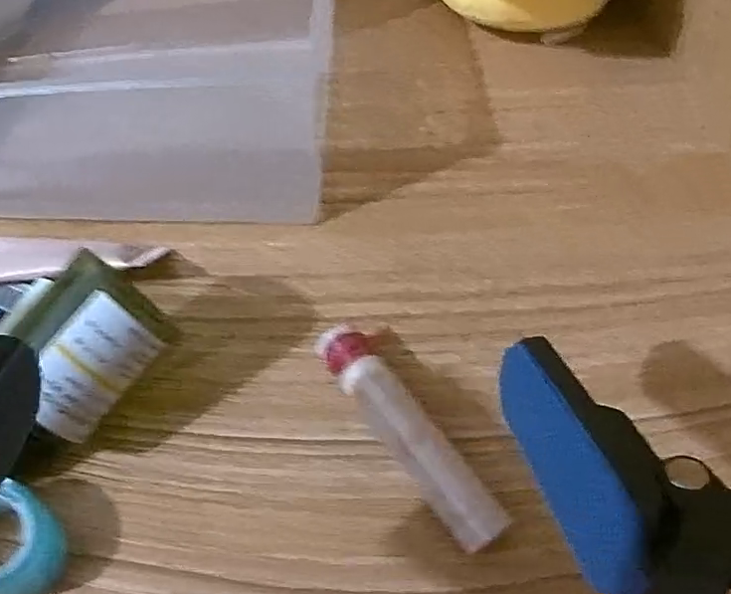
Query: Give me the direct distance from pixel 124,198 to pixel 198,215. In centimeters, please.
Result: 3.1 centimeters
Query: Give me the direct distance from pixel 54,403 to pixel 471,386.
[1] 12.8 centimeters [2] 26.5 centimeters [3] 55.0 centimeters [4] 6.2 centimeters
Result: 1
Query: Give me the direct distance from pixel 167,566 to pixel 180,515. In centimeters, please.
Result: 1.7 centimeters
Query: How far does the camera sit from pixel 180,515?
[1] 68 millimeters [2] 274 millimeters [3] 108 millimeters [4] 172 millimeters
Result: 4
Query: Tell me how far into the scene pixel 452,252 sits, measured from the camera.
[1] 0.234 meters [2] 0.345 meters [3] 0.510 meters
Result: 1
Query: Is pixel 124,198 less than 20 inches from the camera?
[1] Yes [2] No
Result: 1
